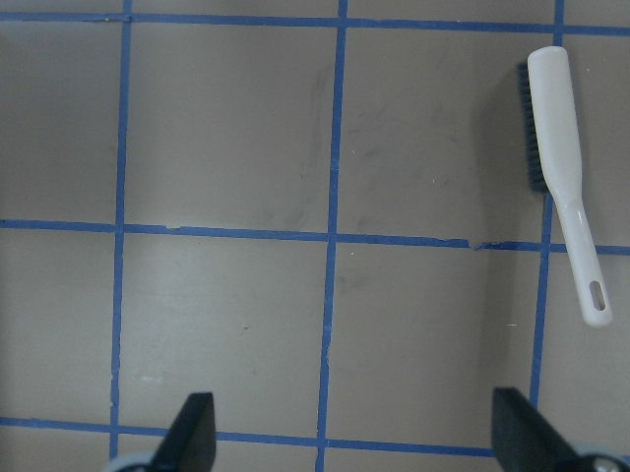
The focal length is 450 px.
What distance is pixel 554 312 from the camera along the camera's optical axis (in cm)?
51.2

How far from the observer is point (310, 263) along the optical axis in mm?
520

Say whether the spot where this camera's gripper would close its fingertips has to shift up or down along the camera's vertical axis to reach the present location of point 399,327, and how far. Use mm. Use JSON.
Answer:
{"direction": "down", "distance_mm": 49}

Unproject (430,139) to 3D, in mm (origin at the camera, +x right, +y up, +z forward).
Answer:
(122, 105, 508)

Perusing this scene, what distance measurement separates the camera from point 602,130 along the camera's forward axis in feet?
1.64

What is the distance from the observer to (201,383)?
20.93 inches

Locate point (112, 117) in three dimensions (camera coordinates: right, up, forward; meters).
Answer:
(-0.238, 0.132, 0.519)

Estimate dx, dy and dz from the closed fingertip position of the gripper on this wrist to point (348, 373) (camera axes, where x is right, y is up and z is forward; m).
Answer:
(0.022, -0.102, 0.365)

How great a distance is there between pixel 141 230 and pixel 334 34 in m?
0.31

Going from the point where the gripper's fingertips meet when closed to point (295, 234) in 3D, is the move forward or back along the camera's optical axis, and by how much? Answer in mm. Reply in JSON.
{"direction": "forward", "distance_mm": 359}

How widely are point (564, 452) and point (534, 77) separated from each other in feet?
1.46

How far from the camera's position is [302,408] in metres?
0.53

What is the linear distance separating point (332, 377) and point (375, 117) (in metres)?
0.30

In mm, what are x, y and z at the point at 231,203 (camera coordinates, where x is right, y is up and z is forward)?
(-102, 34, 520)

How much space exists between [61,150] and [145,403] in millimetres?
311

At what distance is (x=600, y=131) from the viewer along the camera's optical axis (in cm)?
50.0

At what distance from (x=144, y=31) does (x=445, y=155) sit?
367mm

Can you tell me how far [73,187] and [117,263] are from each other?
101mm

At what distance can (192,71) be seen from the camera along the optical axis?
1.684 feet

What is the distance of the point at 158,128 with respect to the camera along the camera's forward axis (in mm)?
518

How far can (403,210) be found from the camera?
0.51 m

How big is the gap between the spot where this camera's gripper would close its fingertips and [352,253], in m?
0.36
